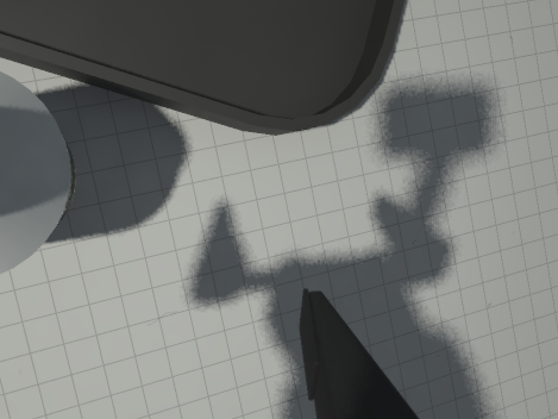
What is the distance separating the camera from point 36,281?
0.873 feet

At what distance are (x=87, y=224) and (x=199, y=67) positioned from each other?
9.5 centimetres

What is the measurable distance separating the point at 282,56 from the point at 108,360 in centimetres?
17.7

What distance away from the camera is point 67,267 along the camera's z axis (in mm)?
270

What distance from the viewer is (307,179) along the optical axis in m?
0.308

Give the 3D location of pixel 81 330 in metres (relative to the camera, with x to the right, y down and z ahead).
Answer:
(-0.096, 0.059, 0.274)

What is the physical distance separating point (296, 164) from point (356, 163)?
0.035 metres

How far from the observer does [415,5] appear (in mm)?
325

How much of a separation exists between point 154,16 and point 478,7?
188 mm

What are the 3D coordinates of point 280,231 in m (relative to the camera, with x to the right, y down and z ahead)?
(0.001, 0.012, 0.305)

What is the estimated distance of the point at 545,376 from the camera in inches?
14.33

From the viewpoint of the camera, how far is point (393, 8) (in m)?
0.293

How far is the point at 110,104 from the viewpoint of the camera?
0.274m

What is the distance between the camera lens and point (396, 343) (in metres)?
0.330

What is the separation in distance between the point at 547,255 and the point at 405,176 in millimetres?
109

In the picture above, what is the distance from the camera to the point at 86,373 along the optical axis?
275 mm

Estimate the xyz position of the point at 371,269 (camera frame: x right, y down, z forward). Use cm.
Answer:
(5.1, 3.3, 32.3)

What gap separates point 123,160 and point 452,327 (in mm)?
211
